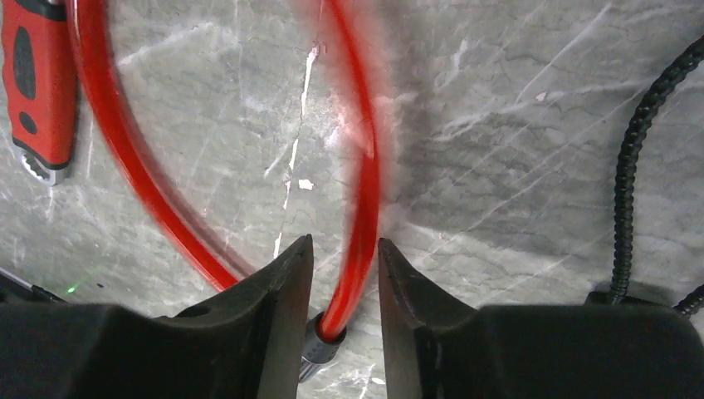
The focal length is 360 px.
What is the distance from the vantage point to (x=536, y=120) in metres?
0.125

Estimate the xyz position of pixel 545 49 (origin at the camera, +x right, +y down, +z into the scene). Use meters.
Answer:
(0.060, -0.047, 0.113)

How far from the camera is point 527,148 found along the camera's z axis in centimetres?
13.0

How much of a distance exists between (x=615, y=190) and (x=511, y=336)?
0.117 metres

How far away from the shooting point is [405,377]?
67mm

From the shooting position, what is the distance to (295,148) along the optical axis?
0.166 m

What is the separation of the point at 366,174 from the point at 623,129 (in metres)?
0.094

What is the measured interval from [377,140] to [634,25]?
0.294ft

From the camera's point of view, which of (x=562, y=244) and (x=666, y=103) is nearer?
(x=666, y=103)

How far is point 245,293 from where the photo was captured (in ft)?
0.280

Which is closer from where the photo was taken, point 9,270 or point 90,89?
point 90,89

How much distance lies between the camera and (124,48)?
0.173 m

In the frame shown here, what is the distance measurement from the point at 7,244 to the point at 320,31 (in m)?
0.389

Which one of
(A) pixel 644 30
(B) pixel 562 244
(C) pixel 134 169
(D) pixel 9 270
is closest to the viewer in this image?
(A) pixel 644 30

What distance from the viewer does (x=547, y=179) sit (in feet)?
0.436

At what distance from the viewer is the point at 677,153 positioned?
115 mm

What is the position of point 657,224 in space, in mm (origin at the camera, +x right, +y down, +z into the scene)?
(107, 10, 127)

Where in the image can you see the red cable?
(361,166)
